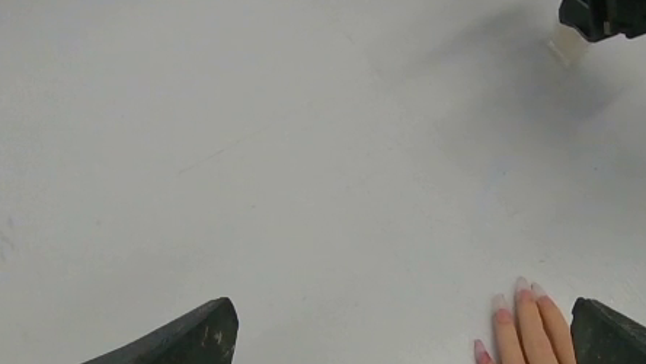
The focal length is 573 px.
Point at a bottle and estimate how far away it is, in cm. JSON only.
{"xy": [565, 45], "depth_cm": 51.7}
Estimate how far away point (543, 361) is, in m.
0.371
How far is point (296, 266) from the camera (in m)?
0.412
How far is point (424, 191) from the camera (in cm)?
44.5
